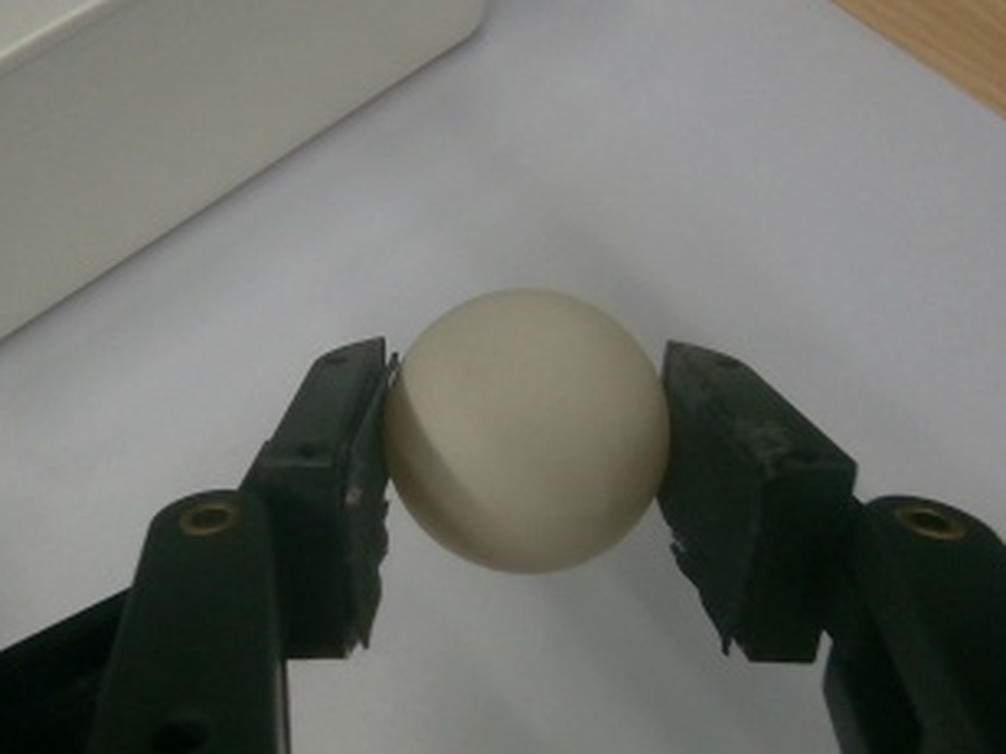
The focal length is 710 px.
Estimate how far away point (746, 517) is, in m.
0.074
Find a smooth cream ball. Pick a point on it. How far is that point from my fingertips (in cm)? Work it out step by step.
Where the fingertips would meet: pixel (509, 402), depth ≈ 11.2 cm
Smooth cream ball: pixel (527, 419), depth ≈ 9.0 cm
Forward = object depth − fingertip depth = 9.0 − 11.2 = -2.2 cm
Right of the fingertips ≈ 0.1 cm
Down from the fingertips ≈ 0.1 cm
Straight-line distance = √(forward² + right² + down²) = √((-2.2)² + 0.1² + 0.1²) = 2.2 cm
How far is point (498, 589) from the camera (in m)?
0.209
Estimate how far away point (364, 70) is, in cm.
25.7
